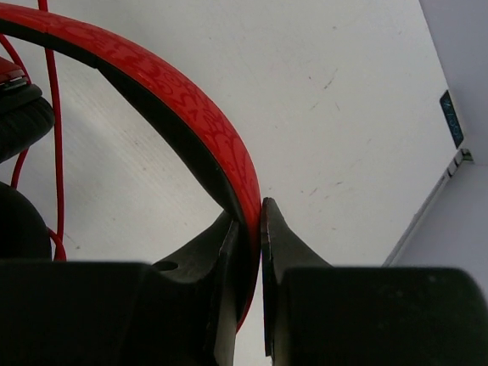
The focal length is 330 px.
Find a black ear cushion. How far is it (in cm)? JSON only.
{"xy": [19, 120], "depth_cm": 12.1}
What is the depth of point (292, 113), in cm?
38.5
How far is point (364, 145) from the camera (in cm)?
45.7
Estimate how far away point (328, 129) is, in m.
0.417
